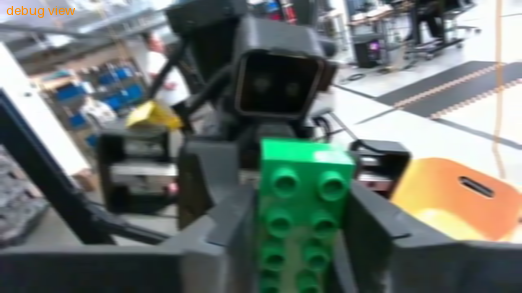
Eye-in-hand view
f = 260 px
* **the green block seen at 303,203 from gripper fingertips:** 2 cm
